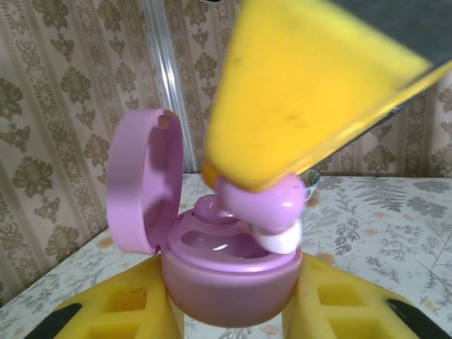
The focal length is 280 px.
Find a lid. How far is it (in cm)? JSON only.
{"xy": [148, 215], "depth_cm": 8.2}
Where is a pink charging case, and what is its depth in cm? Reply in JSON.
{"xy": [224, 282], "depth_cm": 6.0}
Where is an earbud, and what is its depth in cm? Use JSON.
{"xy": [272, 211], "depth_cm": 5.7}
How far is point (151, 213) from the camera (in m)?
0.084
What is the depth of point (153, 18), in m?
0.719
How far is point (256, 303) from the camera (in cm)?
6.2
